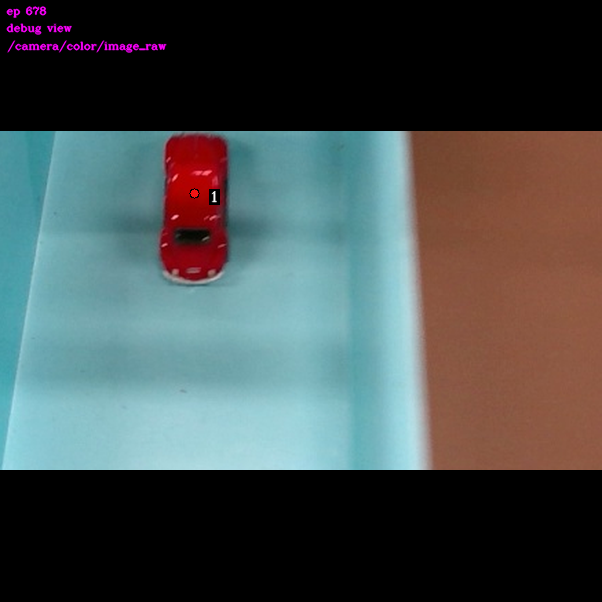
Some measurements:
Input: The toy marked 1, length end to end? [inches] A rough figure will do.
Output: 4in
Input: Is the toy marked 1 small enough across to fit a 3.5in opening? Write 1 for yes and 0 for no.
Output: 1
